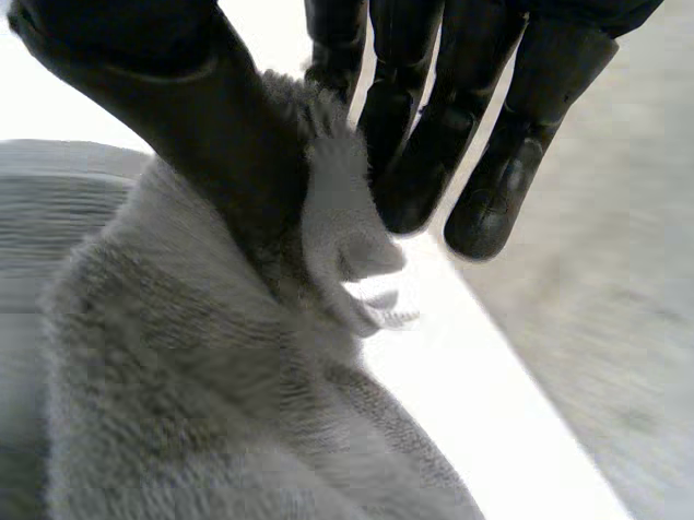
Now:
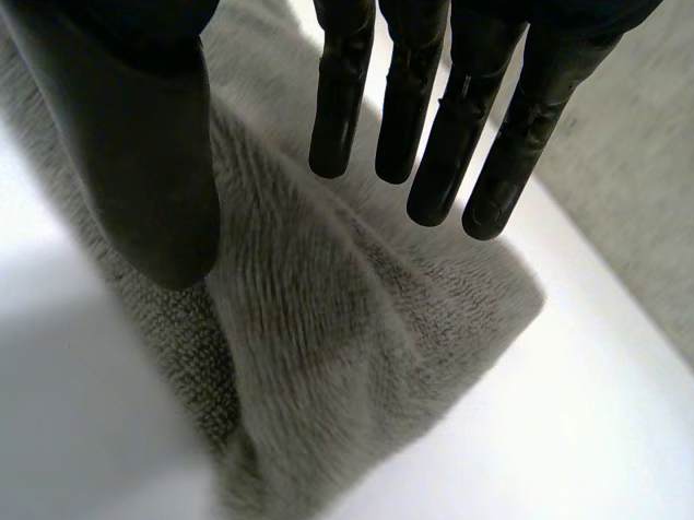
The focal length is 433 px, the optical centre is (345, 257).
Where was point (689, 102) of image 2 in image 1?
out of view
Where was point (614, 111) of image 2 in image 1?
[692, 416]
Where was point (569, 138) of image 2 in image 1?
[636, 433]
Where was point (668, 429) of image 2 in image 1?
out of view
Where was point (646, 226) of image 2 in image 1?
out of view
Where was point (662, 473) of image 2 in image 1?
out of view
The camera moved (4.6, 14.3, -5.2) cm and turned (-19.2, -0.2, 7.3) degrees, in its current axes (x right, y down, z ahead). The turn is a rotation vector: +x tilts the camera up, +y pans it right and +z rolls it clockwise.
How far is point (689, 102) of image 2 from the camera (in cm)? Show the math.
In image 1: out of view, so can't triangulate
Depth by eye ~ 47.9 cm
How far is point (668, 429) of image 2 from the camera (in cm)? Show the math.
In image 1: out of view, so can't triangulate
Depth by eye ~ 35.1 cm
